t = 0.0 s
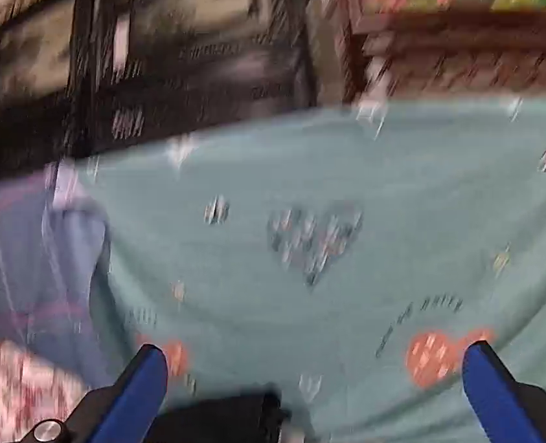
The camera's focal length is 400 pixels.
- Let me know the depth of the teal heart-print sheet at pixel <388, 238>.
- 646 millimeters.
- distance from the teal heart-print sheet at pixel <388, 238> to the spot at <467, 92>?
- 352 millimeters.
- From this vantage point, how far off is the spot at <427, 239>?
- 625 millimeters.
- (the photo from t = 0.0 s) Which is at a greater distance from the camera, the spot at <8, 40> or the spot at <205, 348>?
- The spot at <8, 40>.
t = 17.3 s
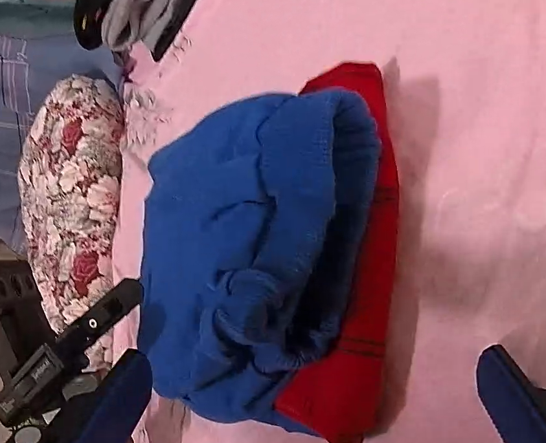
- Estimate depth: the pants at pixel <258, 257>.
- 152 millimeters.
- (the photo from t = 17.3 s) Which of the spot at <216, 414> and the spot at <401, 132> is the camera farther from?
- The spot at <216, 414>.
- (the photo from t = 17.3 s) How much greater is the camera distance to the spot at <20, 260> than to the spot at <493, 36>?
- 168 millimeters.
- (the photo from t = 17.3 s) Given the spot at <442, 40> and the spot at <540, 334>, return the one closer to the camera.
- The spot at <540, 334>.
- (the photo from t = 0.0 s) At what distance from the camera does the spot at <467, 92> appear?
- 700 millimeters.
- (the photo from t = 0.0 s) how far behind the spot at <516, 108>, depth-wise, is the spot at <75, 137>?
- 435 millimeters.
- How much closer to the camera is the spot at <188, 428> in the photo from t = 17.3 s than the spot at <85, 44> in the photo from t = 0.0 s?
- 708 millimeters.
